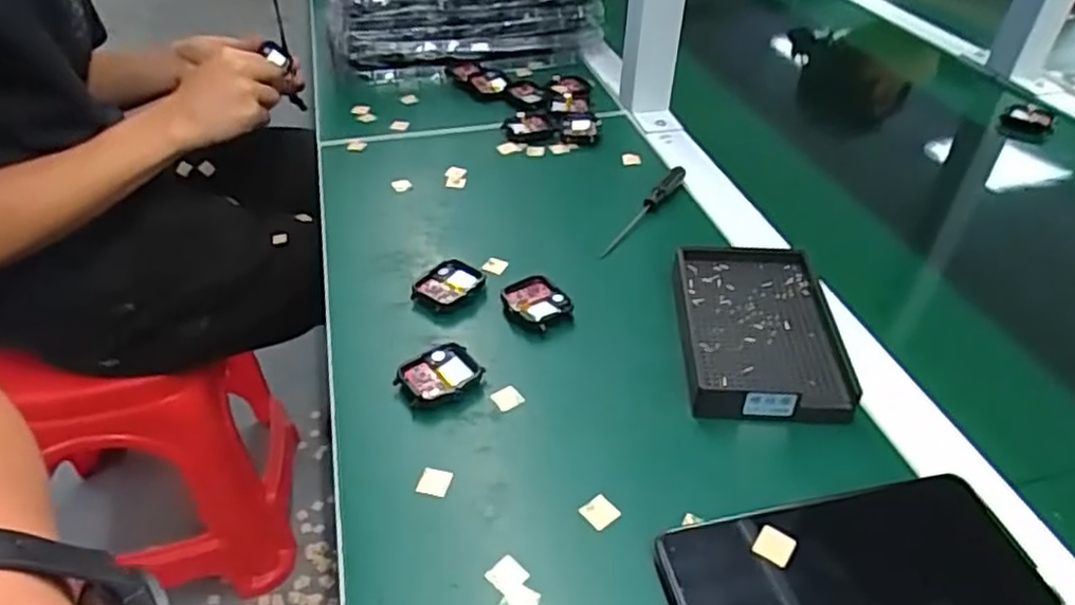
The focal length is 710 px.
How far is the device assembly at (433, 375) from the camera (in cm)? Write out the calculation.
Edges: (403, 396), (473, 358)
Physical size ≈ 4.8 cm
Size in pixels = √((473 − 403)² + (396 − 358)²) = 80 px
Depth = focal length × physical size / size in pixels = 710 × 4.8 / 80 = 42.6 cm
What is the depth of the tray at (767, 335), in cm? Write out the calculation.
Edges: (679, 335), (839, 335)
Physical size ≈ 10.1 cm
Size in pixels = 839 − 679 = 160 px
Depth = focal length × physical size / size in pixels = 710 × 10.1 / 160 = 44.8 cm
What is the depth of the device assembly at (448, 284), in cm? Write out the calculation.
Edges: (410, 296), (485, 276)
Physical size ≈ 5.3 cm
Size in pixels = √((485 − 410)² + (296 − 276)²) = 78 px
Depth = focal length × physical size / size in pixels = 710 × 5.3 / 78 = 48.2 cm
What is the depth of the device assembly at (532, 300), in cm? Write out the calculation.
Edges: (502, 304), (573, 304)
Physical size ≈ 4.7 cm
Size in pixels = 573 − 502 = 71 px
Depth = focal length × physical size / size in pixels = 710 × 4.7 / 71 = 47.0 cm
